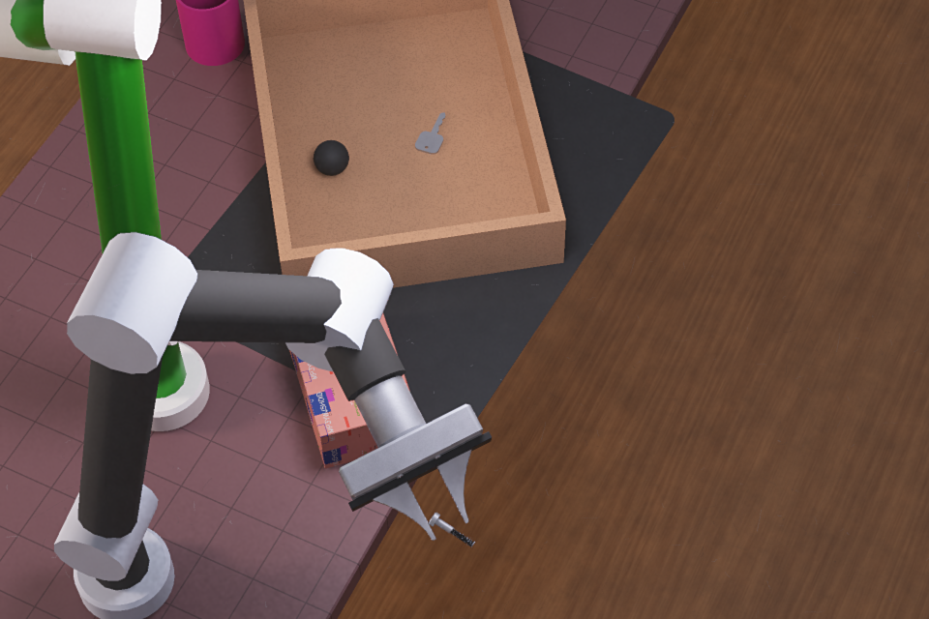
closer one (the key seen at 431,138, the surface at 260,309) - The surface at 260,309.
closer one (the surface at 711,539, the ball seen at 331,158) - The ball seen at 331,158.
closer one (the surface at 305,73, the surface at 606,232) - The surface at 305,73.
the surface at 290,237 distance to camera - 196 cm.
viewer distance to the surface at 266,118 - 196 cm.
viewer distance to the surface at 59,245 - 196 cm.
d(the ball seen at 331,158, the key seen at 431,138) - 12 cm.
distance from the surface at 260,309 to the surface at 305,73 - 78 cm.
